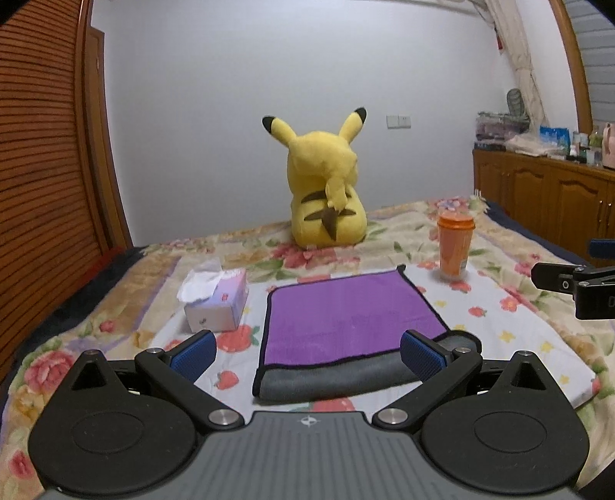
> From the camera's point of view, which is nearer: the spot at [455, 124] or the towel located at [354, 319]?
The towel located at [354, 319].
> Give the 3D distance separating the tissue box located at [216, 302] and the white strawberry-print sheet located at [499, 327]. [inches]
19.1 inches.
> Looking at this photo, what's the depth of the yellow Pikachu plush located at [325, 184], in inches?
32.2 inches.
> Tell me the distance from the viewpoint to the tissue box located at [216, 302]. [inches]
18.7 inches.
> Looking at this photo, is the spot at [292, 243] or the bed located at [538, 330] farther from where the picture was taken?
The spot at [292, 243].
